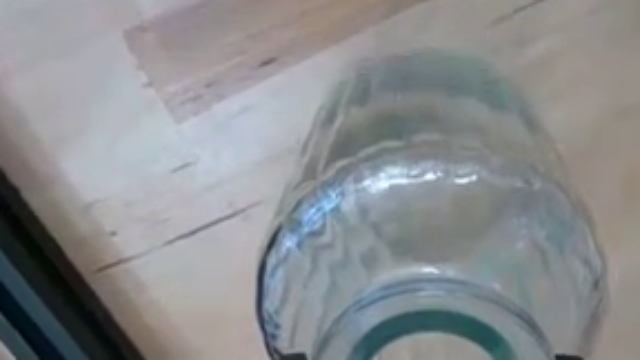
**Please report the distance between the lens and the spot at (463, 287). Give it in mm.**
97 mm

**How far does the spot at (490, 172) lie from the point of view of this shot in mm?**
107 mm

**Can you tell me whether the spot at (530, 358) or the spot at (110, 187) is closer to the camera?**
the spot at (530, 358)

